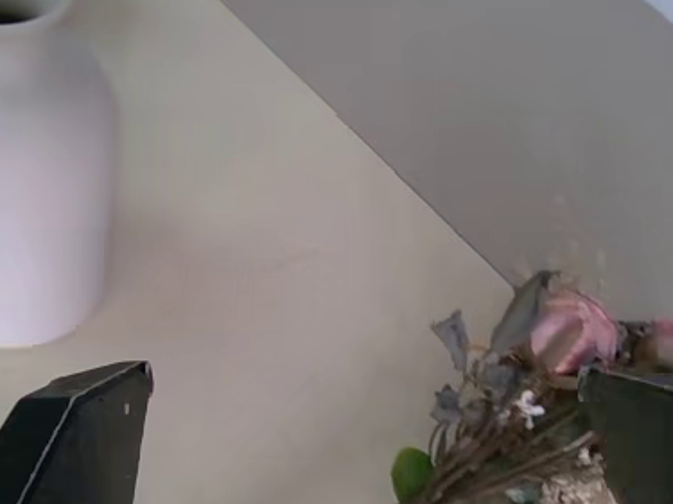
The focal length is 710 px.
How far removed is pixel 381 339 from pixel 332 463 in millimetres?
74

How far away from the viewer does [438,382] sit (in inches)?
13.37

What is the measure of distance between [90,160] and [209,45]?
9.48 inches

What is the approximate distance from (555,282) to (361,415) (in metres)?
0.101

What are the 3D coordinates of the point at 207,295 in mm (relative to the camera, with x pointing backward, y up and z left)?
(-328, -20, 60)

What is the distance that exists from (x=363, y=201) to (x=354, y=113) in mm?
75

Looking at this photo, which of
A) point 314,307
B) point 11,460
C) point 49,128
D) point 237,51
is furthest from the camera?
point 237,51

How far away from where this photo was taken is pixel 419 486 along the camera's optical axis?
10.66 inches

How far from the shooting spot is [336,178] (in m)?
0.410

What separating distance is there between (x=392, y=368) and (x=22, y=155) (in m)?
0.194

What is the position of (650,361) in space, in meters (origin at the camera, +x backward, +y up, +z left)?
(-0.288, -0.045, -0.127)

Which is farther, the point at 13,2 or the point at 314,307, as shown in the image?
the point at 314,307

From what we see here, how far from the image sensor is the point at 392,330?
1.153 ft

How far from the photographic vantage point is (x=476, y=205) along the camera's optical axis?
435 millimetres

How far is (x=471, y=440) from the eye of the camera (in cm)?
28.4

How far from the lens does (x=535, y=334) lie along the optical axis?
293mm

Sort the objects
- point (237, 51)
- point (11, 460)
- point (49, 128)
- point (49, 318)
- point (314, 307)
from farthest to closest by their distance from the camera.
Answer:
point (237, 51) → point (314, 307) → point (49, 318) → point (49, 128) → point (11, 460)

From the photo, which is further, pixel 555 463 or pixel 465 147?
pixel 465 147

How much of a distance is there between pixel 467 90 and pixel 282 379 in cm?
28.3

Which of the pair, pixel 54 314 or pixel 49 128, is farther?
pixel 54 314

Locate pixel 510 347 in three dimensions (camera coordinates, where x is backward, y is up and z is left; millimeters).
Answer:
(-293, -39, -72)

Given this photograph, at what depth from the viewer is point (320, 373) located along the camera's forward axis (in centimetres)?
32.0

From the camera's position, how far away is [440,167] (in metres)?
0.447
